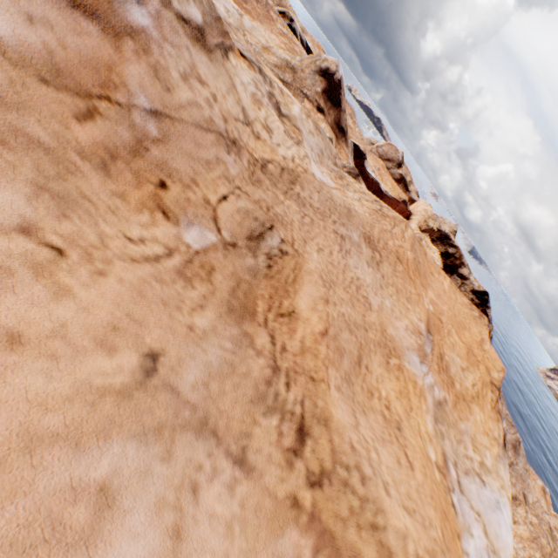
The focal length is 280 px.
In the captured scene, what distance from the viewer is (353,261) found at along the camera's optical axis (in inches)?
306

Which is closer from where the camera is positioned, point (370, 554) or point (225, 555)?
point (225, 555)

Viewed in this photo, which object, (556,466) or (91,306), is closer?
(91,306)

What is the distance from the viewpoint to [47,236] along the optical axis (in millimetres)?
2455

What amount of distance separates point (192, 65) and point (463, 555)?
399 inches

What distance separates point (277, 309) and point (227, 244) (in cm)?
152

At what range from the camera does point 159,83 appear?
4.51 meters

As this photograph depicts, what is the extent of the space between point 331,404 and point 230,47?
8633 millimetres

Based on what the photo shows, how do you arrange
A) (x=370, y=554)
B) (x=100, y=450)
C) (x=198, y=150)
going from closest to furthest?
(x=100, y=450) → (x=370, y=554) → (x=198, y=150)

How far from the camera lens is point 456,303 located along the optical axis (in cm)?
1075

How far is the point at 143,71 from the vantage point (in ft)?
13.9

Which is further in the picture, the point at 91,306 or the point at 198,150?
the point at 198,150

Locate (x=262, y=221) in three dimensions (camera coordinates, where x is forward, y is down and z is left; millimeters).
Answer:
(5801, -1205, 335)

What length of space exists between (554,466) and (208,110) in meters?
99.3

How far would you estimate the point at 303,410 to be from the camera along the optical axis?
13.9 ft

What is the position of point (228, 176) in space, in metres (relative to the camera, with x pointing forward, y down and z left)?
(5.55, -2.04, 1.00)

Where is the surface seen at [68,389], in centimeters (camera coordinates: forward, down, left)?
(204, 81, 154)

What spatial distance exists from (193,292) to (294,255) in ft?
8.72

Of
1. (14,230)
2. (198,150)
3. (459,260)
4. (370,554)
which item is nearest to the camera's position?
(14,230)

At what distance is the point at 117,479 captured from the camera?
2096 millimetres

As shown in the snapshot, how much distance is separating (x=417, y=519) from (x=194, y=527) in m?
3.33

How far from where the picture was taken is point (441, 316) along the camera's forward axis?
9305 mm

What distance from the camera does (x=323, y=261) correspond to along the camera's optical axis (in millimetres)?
6852
